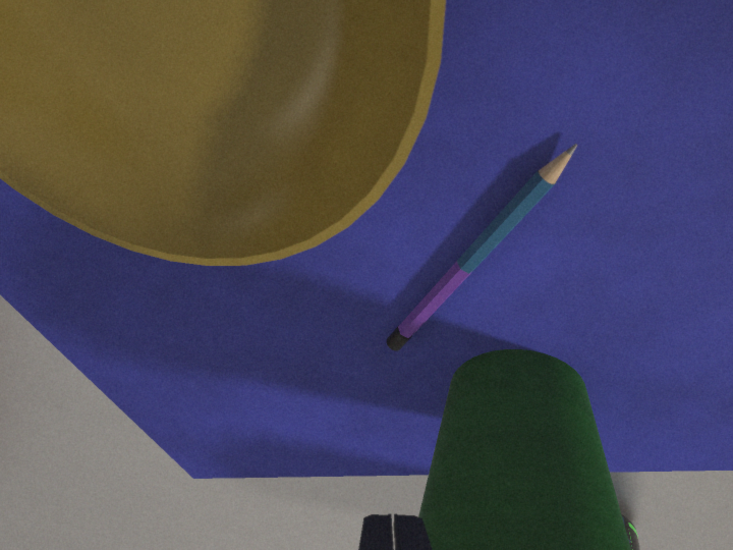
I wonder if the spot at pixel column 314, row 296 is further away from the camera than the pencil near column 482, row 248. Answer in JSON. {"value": true}
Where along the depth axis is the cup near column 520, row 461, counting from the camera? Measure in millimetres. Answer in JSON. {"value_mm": 171}
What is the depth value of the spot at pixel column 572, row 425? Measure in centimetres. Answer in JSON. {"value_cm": 18.6}
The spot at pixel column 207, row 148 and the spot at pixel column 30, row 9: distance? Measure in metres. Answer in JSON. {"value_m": 0.060}
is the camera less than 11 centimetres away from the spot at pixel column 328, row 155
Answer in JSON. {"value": false}
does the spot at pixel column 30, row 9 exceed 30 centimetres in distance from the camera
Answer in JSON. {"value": false}
